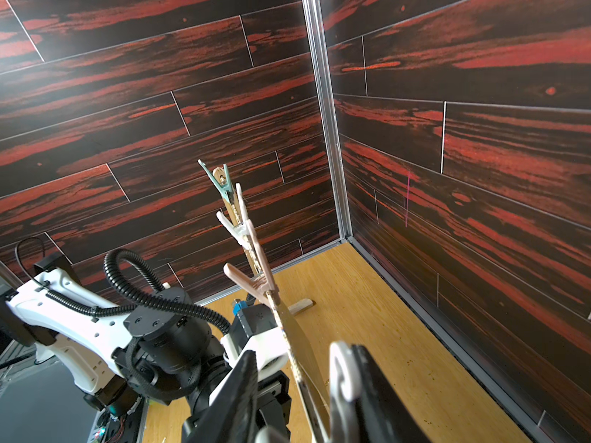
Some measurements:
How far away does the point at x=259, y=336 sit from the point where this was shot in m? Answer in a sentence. Along the camera's viewing axis, the point at x=259, y=336 is 0.200 meters out.
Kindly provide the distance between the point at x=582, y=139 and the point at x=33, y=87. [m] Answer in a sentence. In the real scene, the point at x=582, y=139 and the point at x=33, y=87 are separated by 0.985 meters, point to point.
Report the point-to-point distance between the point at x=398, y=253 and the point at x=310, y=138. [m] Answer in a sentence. Measured point to point, the point at x=398, y=253 and the point at x=310, y=138 are 0.444 meters apart.
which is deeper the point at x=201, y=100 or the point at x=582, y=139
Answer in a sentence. Ranking the point at x=201, y=100 and the point at x=582, y=139 by depth, the farther comes out as the point at x=201, y=100.
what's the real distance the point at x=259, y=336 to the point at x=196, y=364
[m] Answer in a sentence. As the crow flies, the point at x=259, y=336 to the point at x=196, y=364 is 0.100 meters.
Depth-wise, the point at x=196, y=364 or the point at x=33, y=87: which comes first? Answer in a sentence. Depth-wise, of the point at x=196, y=364 and the point at x=33, y=87, the nearer is the point at x=196, y=364.
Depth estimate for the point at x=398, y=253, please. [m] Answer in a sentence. From the viewpoint of this photo, the point at x=398, y=253 is 0.701 meters away.
